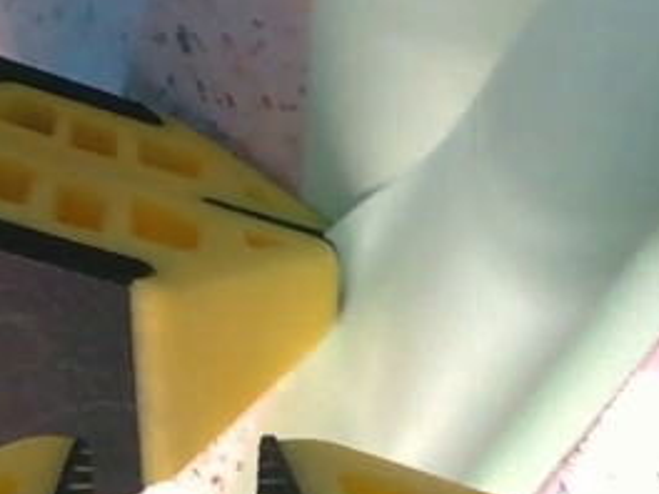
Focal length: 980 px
The actual distance between the spot at pixel (360, 482) and the spot at pixel (148, 195) is close to 2.6 inches.
The actual distance between the spot at pixel (365, 41) and the spot at pixel (23, 108) is close to 2.1 inches.
The actual distance between the spot at pixel (98, 372) and the spot at pixel (403, 288) is close to 1.9 inches.
